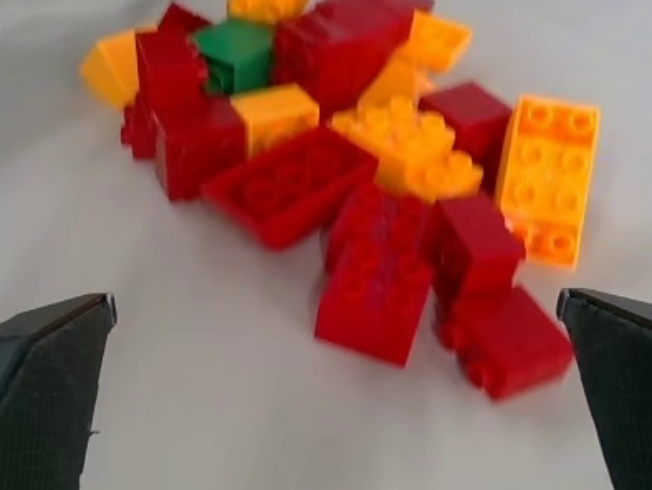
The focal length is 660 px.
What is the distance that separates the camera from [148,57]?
9.55 inches

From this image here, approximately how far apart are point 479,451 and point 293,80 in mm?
166

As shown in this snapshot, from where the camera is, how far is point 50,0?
14.34 inches

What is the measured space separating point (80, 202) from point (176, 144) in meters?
0.05

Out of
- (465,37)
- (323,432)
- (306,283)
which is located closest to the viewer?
(323,432)

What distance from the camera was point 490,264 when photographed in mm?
208

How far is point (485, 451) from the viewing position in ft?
0.63

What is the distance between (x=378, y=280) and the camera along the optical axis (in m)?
0.21

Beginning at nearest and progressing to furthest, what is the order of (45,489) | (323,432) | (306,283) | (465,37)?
(45,489) → (323,432) → (306,283) → (465,37)

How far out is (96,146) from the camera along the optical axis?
0.898 ft

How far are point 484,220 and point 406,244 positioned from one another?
2.7 cm

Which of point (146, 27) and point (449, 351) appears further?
point (146, 27)

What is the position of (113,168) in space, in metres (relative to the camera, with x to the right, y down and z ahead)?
(-0.087, -0.031, 0.265)

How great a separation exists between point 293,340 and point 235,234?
0.05 meters

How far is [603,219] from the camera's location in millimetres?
279

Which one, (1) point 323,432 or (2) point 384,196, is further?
(2) point 384,196

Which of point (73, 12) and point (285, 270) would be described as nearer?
point (285, 270)

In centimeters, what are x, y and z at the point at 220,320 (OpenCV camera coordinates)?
(-3.5, 2.5, 21.5)

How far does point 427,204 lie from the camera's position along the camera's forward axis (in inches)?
9.79

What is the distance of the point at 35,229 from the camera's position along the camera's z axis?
0.776 feet

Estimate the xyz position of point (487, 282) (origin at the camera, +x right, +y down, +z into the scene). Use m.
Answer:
(0.052, 0.012, 0.213)

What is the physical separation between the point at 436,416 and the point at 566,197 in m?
0.10

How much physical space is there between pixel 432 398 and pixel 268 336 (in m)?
0.06
